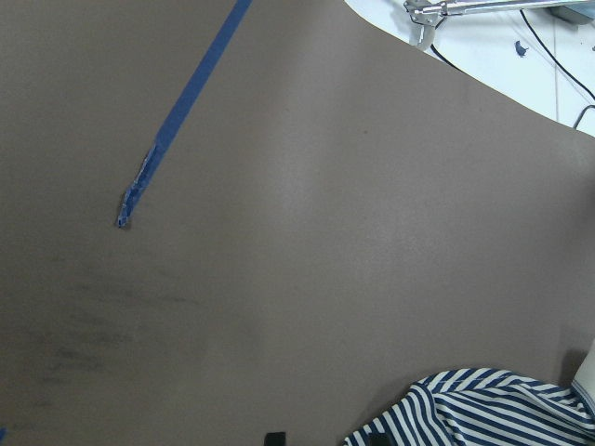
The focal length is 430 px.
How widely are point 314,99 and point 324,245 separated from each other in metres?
0.114

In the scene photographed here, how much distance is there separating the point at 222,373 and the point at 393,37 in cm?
30.8

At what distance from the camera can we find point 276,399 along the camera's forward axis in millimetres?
223

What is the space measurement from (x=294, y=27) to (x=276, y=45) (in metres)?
0.029

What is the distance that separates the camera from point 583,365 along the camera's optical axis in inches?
11.30

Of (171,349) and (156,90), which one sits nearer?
(171,349)

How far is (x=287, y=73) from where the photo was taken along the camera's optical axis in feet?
1.037

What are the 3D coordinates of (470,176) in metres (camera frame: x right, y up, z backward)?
(0.134, 0.039, -0.336)

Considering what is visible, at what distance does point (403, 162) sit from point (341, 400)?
17.4 cm

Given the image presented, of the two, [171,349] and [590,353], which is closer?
[171,349]

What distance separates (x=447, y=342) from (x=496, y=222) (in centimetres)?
10.9

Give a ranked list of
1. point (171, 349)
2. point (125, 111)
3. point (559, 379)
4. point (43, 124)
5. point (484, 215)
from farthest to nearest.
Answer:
point (484, 215), point (559, 379), point (125, 111), point (43, 124), point (171, 349)

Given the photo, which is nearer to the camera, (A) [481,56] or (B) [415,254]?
(B) [415,254]

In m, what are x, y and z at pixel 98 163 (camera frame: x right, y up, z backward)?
(-0.112, 0.035, -0.242)

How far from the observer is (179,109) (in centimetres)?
27.4

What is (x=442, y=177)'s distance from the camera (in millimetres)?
325

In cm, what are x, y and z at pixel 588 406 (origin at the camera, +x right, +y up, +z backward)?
(18.0, -11.3, -26.7)

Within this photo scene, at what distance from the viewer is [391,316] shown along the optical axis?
0.264 metres

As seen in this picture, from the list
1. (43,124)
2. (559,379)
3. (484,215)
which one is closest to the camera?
(43,124)

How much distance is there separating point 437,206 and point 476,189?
1.75 inches

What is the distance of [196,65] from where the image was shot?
292 millimetres

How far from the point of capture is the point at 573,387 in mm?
281

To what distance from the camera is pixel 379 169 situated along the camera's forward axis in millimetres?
308
